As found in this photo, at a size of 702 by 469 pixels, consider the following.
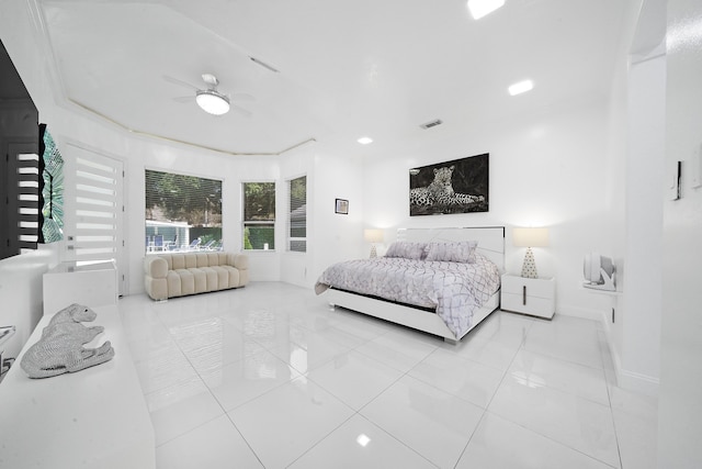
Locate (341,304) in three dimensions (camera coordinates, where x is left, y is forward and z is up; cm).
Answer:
(13, 342, -96)

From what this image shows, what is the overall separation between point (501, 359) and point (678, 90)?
2.06m

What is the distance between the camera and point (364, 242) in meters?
5.73

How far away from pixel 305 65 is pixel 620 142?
9.59 feet

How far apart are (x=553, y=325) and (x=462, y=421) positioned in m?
2.28

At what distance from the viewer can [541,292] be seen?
3.14 metres

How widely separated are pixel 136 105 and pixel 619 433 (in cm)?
565

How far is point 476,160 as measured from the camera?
4043 millimetres

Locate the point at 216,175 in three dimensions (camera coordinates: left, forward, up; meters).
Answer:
(2.88, 5.34, 1.27)

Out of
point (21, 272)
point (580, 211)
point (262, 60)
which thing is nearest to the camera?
point (21, 272)

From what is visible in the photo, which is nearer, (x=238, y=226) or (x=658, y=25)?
(x=658, y=25)

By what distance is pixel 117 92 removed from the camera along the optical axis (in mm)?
3113

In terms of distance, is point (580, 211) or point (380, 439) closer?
point (380, 439)

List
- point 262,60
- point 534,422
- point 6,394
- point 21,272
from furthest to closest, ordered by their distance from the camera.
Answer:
point 262,60 → point 21,272 → point 534,422 → point 6,394

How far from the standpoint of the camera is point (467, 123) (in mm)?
3885

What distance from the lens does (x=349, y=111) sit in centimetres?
355

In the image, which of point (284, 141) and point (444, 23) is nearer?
point (444, 23)

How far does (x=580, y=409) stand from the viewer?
5.05 ft

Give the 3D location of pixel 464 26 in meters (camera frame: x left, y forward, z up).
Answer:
(-0.94, 2.06, 1.71)

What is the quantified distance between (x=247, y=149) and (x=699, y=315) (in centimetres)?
596

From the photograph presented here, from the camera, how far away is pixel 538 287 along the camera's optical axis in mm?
3168

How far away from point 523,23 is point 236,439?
353 centimetres

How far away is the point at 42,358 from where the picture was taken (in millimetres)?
1196
